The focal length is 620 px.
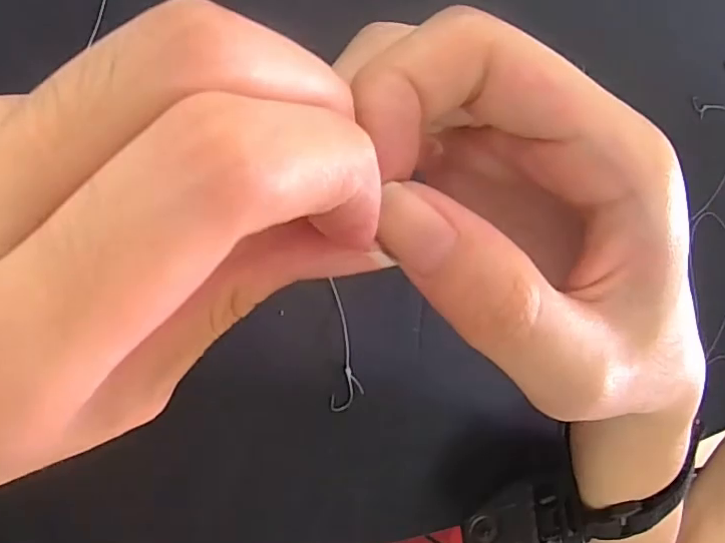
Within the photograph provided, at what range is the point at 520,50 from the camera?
0.10 metres

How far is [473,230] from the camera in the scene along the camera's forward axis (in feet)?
0.34

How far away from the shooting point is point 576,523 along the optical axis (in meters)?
0.22

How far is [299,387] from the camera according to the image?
21.2cm

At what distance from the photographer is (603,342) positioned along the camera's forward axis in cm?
11.5

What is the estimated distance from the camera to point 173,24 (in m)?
0.07

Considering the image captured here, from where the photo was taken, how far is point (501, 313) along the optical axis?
0.336 feet

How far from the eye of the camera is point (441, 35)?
0.341 feet
